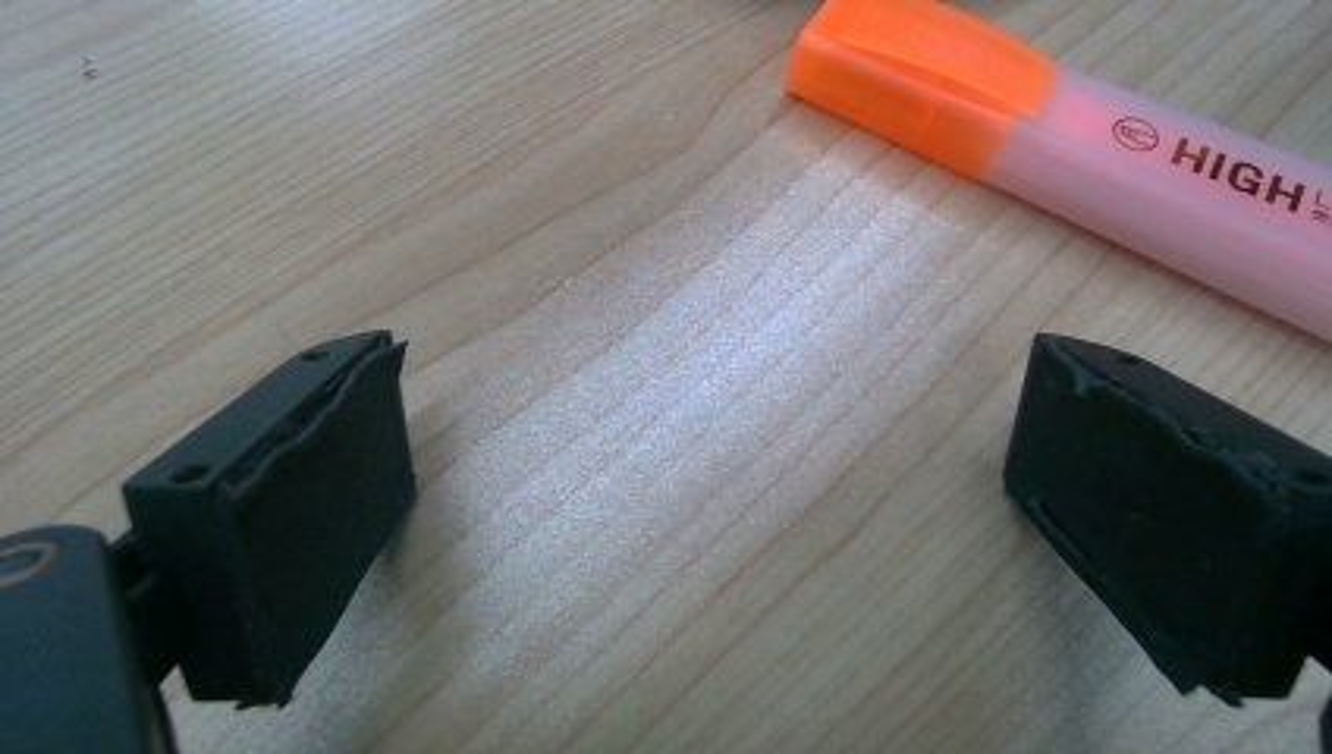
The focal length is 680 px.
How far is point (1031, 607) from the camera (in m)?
0.092
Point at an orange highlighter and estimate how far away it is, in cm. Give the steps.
Location: (1195, 196)
Opposite edges: (1054, 212), (1111, 86)
Size in pixels = sqrt((1111 - 1054)**2 + (212 - 86)**2) = 138 px
Actual size ~ 2.3 cm
Distance = focal length * actual size / size in pixels = 680 * 2.3 / 138 = 11.3 cm
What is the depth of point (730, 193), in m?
0.119
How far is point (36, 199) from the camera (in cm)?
11.7
